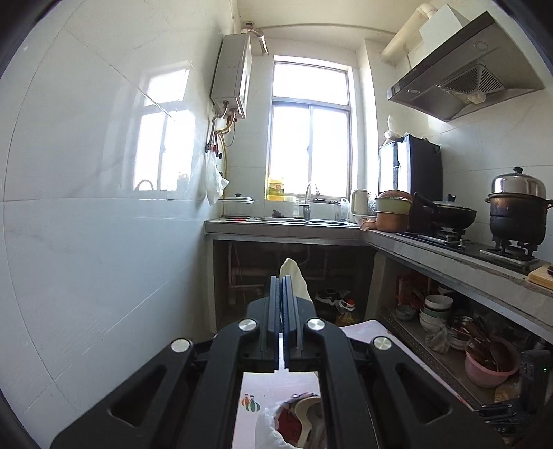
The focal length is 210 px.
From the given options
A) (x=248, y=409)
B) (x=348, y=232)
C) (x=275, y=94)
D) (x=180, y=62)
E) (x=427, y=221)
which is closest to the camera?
(x=248, y=409)

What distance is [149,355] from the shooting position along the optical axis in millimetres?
509

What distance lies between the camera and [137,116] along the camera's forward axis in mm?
420

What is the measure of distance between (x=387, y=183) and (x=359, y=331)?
1.133 m

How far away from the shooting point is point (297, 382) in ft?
1.384

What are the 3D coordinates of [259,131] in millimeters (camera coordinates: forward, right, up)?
(1673, -147, 870)

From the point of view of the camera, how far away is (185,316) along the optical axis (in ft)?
2.840

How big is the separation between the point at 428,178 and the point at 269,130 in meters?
1.343

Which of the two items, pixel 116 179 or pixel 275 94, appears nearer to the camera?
pixel 116 179

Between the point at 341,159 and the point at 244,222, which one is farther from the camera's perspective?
the point at 341,159

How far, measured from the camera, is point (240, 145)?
1.662m

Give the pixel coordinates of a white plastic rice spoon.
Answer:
(294, 276)

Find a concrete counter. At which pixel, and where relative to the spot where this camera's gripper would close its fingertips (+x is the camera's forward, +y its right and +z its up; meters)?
(449, 255), offset (0.376, 0.547, -0.038)

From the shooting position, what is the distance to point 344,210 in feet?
5.603

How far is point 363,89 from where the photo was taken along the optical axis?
156.5cm

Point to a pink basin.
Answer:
(491,363)

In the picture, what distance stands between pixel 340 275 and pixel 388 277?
572 millimetres

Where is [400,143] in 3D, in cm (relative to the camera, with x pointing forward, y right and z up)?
(115.1, 82.2, 59.0)

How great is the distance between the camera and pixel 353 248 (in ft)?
5.073

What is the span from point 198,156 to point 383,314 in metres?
1.285
